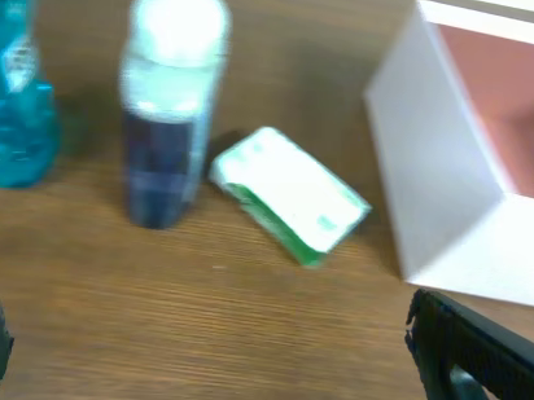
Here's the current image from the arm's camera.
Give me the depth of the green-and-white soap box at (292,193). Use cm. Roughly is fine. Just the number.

26

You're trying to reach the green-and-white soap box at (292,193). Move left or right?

right

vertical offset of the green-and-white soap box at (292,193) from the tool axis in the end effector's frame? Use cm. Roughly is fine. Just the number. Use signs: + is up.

-6

